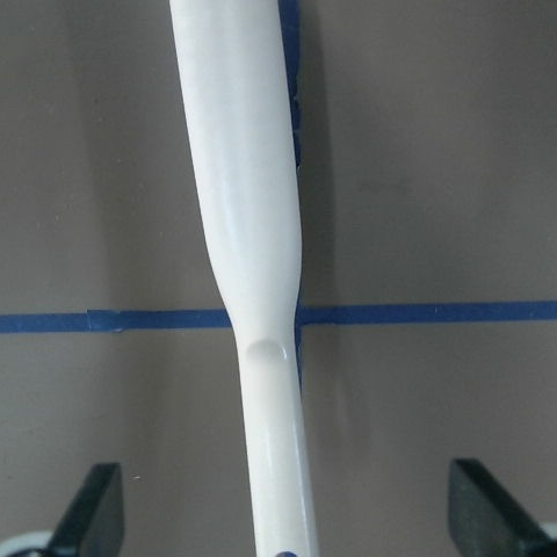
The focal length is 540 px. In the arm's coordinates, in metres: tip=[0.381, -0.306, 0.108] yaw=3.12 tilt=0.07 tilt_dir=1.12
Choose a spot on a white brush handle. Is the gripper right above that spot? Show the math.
White brush handle: pixel (229, 40)
Spot straight below the gripper: (278, 419)
Gap right in the image ≈ -0.017 m
Gap up in the image ≈ 0.139 m
Image right, in the arm's axes = (cos(yaw), sin(yaw)) = (cos(3.12), sin(3.12)) = (-1.000, 0.022)
Image up, in the arm's axes = (-sin(yaw), cos(yaw)) = (-0.022, -1.000)
Move = gap right × image right + gap up × image up = -0.017 × (-1.000, 0.022) + 0.139 × (-0.022, -1.000) = (0.014, -0.139) m
New position = tip + move = (0.381, -0.306) + (0.014, -0.139) = (0.395, -0.445) m
Distance to move = √(0.014² + (-0.139)²) = 0.140 m
Lined up (within 0.02 m)? 0.140 ≥ 0.02, so no
